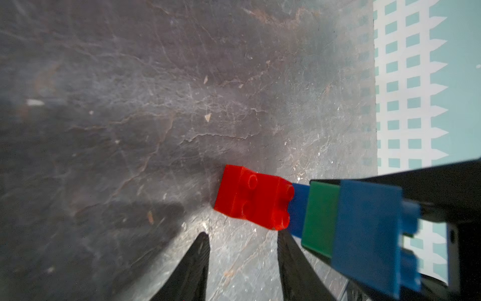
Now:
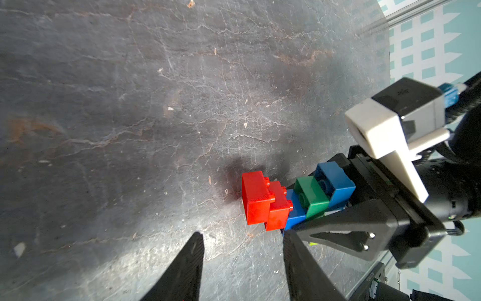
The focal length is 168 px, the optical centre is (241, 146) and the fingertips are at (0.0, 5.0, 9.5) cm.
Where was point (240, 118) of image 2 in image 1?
[197, 107]
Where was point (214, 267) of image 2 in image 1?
out of view
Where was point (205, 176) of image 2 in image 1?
[139, 214]
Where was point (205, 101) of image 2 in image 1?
[123, 83]
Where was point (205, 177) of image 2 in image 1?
[141, 216]
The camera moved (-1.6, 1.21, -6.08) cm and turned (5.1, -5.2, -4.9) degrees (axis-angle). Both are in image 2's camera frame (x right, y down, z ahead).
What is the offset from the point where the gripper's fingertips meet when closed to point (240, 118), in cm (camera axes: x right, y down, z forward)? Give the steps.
Match in image 1: (197, 107)
Lens distortion: small
With the camera's turn undone = (197, 107) rotated by (-5.1, 5.2, 4.9) degrees = (216, 120)
Disparity in x = 216 − 240 = -24 px
Pixels from centre = 216 − 241 = -25 px
Depth = (focal length × move right − pixels from centre × move ahead) / disparity = (168 × (-1.6) − (-25) × (-6.08)) / (-24) = (-268.8 − 152) / (-24) = -420.8 / (-24) = 17.5 cm
Right of the camera = (x − centre x) × depth / focal length = (240 − 241) × 17.5 / 168 = -0.1 cm
Down from the camera = (y − centre y) × depth / focal length = (118 − 146) × 17.5 / 168 = -2.9 cm
Offset = (right, down, depth) − fingertips = (-0.1, -2.9, 17.5) − (0.0, 5.0, 9.5) = (-0.1, -7.9, 8.0) cm
Between the fingers? no
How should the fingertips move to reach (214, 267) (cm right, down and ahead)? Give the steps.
Match in image 1: out of view, so can't triangulate
Depth by eye ≈ 15.4 cm
Right of the camera ≈ -2.5 cm
Down from the camera ≈ 10.3 cm
Offset = (right, down, depth) − fingertips = (-2.5, 10.3, 15.4) − (0.0, 5.0, 9.5) = (-2.5, 5.3, 5.9) cm
Between the fingers? no
